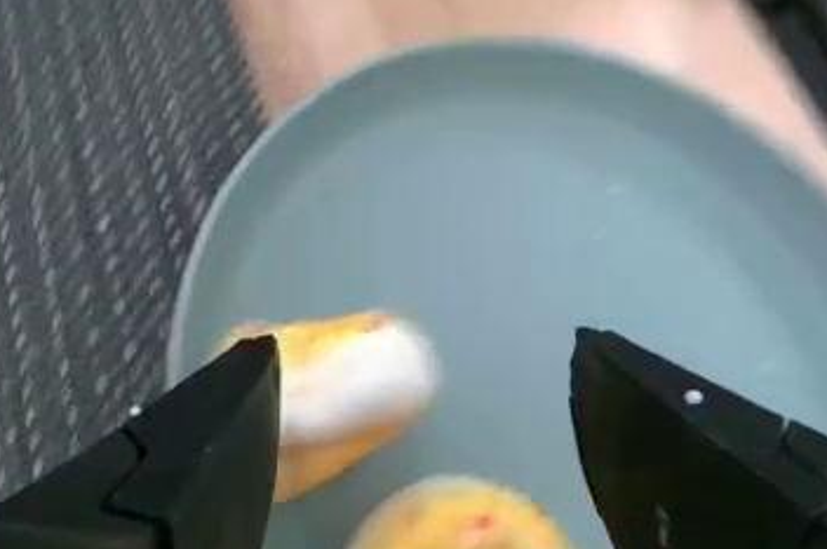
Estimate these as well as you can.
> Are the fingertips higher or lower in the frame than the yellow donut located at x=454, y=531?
higher
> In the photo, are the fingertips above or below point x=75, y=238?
below
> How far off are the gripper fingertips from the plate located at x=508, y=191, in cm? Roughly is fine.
~10cm
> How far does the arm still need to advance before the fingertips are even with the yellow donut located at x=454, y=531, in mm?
~16mm
